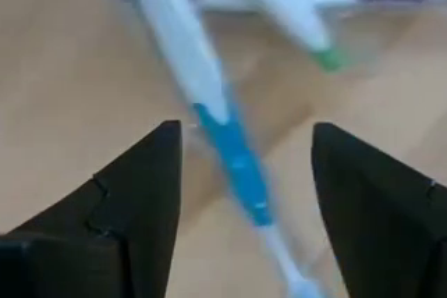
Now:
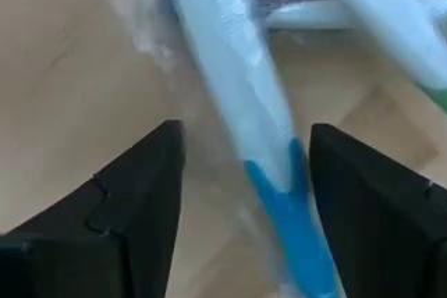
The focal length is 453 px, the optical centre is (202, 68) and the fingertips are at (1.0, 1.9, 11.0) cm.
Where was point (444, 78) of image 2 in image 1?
[321, 45]
